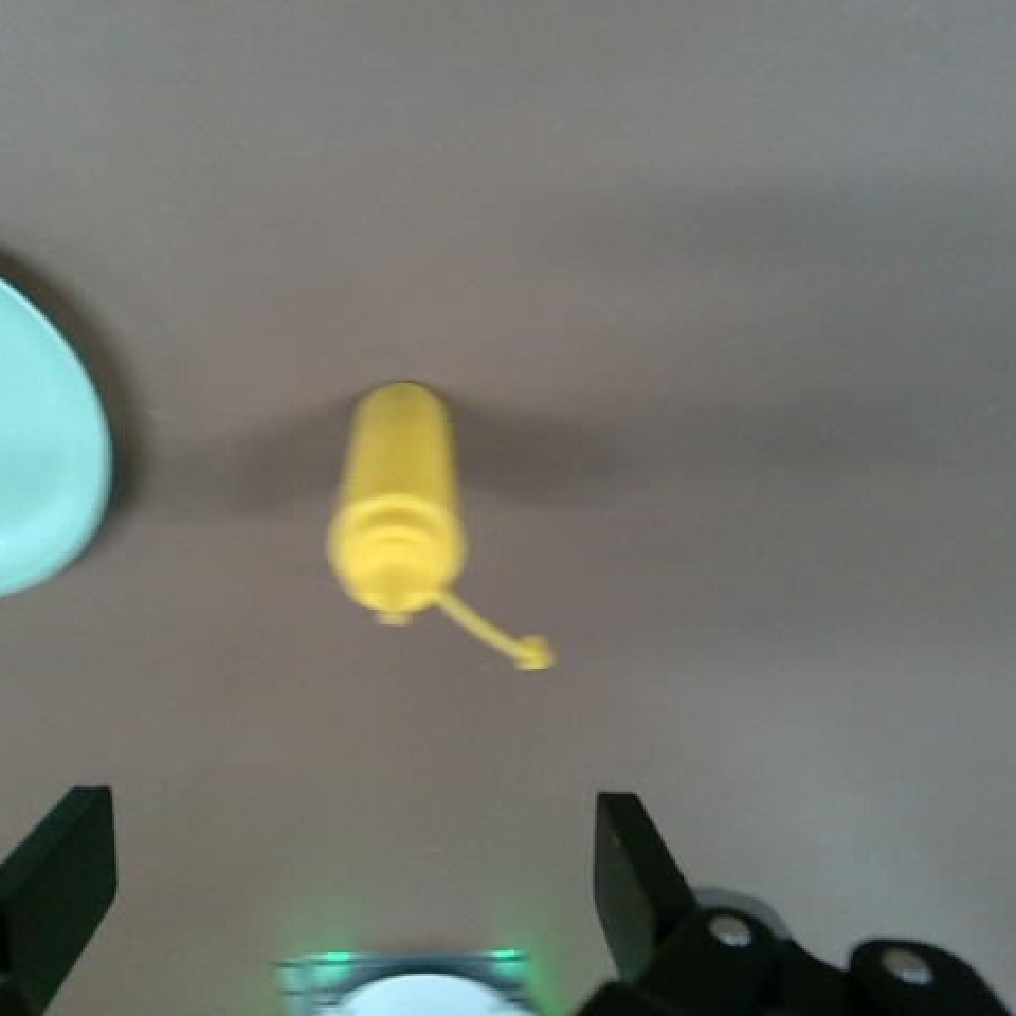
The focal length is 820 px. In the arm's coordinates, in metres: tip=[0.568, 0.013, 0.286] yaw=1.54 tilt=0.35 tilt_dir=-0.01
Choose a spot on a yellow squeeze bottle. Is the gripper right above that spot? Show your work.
Yellow squeeze bottle: at (396, 538)
Spot straight below the gripper: (385, 376)
Gap right in the image ≈ 0.005 m
Gap up in the image ≈ -0.015 m
Image right, in the arm's axes = (cos(yaw), sin(yaw)) = (cos(1.54), sin(1.54)) = (0.031, 1.000)
Image up, in the arm's axes = (-sin(yaw), cos(yaw)) = (-1.000, 0.031)
Move = gap right × image right + gap up × image up = 0.005 × (0.031, 1.000) + (-0.015) × (-1.000, 0.031) = (0.015, 0.005) m
New position = tip + move = (0.568, 0.013) + (0.015, 0.005) = (0.583, 0.018) m
Length of the move = √(0.015² + 0.005²) = 0.016 m
Lined up (within 0.02 m)? 0.016 < 0.02, so yes
